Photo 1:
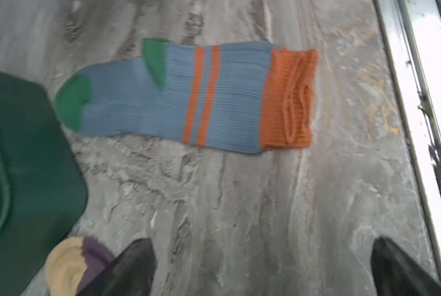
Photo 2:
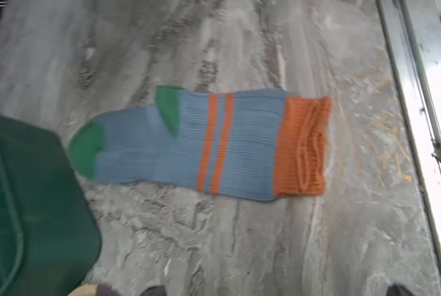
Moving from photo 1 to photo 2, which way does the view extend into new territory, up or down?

up

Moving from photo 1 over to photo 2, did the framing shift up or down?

up

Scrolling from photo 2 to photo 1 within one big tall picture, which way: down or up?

down

